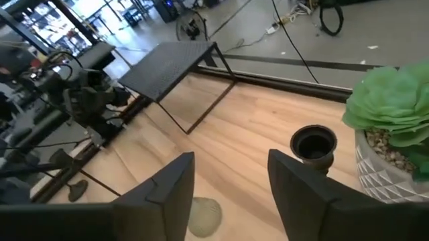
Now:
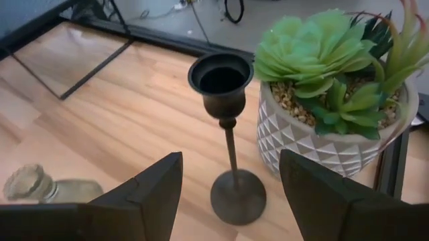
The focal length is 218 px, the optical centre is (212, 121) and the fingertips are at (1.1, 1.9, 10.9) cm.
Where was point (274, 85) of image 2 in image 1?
[368, 130]
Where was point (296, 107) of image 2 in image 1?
[393, 152]
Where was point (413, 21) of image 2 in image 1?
out of view
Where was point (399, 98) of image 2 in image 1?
out of view
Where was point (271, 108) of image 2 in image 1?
[365, 151]
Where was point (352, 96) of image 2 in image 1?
out of view
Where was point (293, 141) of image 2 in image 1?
[391, 184]
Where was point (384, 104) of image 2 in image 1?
out of view
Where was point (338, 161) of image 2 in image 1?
out of view
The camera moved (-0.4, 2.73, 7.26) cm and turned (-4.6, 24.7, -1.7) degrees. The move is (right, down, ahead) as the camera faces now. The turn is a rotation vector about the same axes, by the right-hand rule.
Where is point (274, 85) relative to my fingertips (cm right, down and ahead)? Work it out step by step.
Same point in image 1: (368, 130)
Lens distortion: small
Without the rotation = (368, 130) rotated by (4.6, -24.7, 1.7) degrees = (254, 115)
Disparity in y = 115 - 85 = 30 px
Pixels from centre = 115 - 121 = -6 px
Depth = (focal length × move down - pixels from centre × move ahead) / disparity = (218 × 2.73 - (-6) × 7.26) / 30 = (595.14 - (-43.56)) / 30 = 638.7 / 30 = 21.3 cm
Right of the camera = (x - centre x) × depth / focal length = (274 - 212) × 21.3 / 218 = 6.1 cm
Down from the camera = (y - centre y) × depth / focal length = (85 - 121) × 21.3 / 218 = -3.5 cm
Offset = (right, down, depth) - fingertips = (6.1, -3.5, 21.3) - (1.1, 1.9, 10.9) = (5.0, -5.4, 10.4) cm
Would the fingertips close on that exact spot? no
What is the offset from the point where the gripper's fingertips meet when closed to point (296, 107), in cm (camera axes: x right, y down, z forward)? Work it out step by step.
Same point in image 1: (393, 152)
Lens distortion: small
Without the rotation = (393, 152) rotated by (4.6, -24.7, 1.7) degrees = (269, 133)
Disparity in x = 269 - 296 = -27 px
Pixels from centre = 269 - 212 = 57 px
Depth = (focal length × move right - pixels from centre × move ahead) / disparity = (218 × (-0.4) - 57 × 7.26) / (-27) = (-87.2 - 413.82) / (-27) = -501.02 / (-27) = 18.6 cm
Right of the camera = (x - centre x) × depth / focal length = (296 - 212) × 18.6 / 218 = 7.2 cm
Down from the camera = (y - centre y) × depth / focal length = (107 - 121) × 18.6 / 218 = -1.2 cm
Offset = (right, down, depth) - fingertips = (7.2, -1.2, 18.6) - (1.1, 1.9, 10.9) = (6.1, -3.1, 7.7) cm
Would the fingertips close on that exact spot? no
